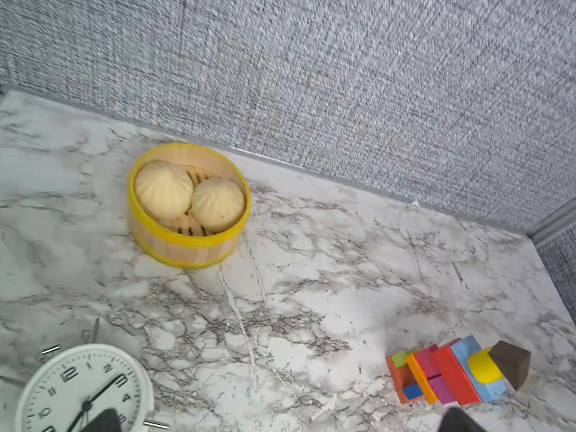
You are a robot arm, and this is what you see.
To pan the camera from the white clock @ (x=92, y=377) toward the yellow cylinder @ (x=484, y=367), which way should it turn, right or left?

right

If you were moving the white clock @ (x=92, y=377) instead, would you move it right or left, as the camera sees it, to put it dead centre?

right

